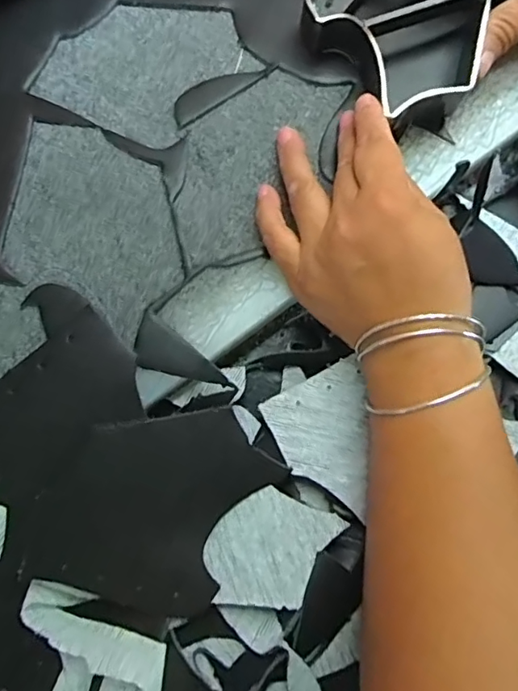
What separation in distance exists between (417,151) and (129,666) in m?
0.321

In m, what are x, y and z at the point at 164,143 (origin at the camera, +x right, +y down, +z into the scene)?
(-0.059, -0.126, 0.321)

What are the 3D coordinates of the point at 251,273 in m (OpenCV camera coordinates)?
(-0.005, -0.044, 0.314)

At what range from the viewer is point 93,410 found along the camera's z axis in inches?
11.78

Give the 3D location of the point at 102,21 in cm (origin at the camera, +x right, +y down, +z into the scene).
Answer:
(-10.4, -21.3, 32.9)

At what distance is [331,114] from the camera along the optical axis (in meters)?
0.328

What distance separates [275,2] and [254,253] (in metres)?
0.172

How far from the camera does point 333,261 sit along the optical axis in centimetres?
27.7

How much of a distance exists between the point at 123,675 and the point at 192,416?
0.124m

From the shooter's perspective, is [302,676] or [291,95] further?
[291,95]

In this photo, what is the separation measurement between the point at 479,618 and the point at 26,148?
0.331 metres

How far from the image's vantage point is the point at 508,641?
0.716 feet

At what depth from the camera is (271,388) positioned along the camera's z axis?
0.340 meters

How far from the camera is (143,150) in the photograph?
320mm

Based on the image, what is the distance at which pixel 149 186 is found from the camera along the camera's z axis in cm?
31.8

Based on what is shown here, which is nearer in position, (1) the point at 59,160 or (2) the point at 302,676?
(2) the point at 302,676

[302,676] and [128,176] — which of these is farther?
[128,176]

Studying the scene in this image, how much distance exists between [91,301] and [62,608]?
169mm

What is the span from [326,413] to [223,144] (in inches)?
6.88

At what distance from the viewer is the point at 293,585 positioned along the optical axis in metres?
0.294

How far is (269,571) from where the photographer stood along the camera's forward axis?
299 mm
